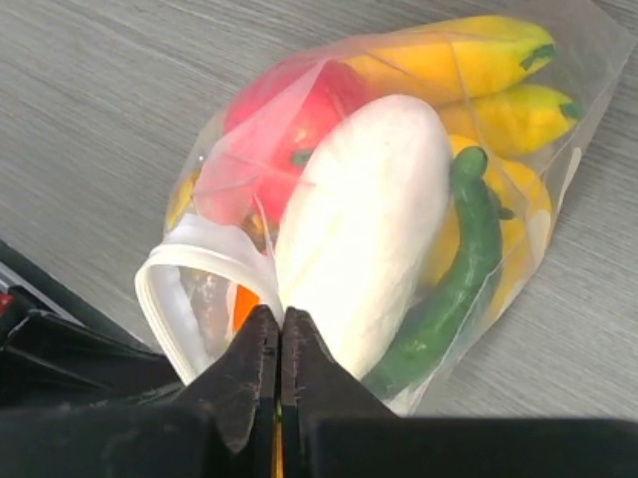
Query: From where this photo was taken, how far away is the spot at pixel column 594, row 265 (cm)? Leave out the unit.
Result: 33.0
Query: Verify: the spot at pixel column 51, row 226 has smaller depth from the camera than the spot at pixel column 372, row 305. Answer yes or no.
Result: No
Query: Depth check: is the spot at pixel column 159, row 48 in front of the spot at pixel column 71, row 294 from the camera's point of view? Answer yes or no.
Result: Yes
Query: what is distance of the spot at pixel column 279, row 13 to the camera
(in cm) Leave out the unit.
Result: 38.4
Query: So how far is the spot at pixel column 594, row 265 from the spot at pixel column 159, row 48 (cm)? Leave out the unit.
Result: 32.1
